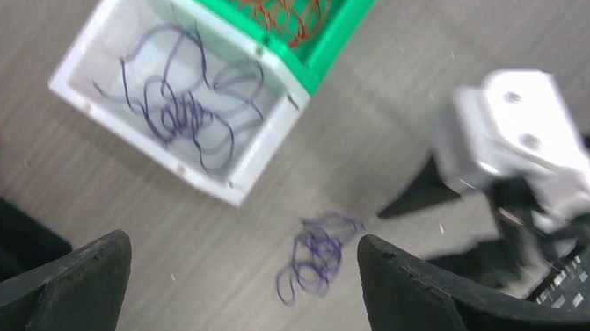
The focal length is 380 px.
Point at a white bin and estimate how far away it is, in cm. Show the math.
Position in the image: (143, 4)
Edge pixels: (88, 22), (277, 148)
Size in pixels = sqrt((277 - 88)^2 + (148 - 22)^2) = 227 px
Physical size ≈ 18.4 cm
Distance = focal length * physical size / size in pixels = 380 * 18.4 / 227 = 30.8 cm
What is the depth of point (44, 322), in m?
0.086
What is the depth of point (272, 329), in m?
0.393
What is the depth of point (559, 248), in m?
0.198
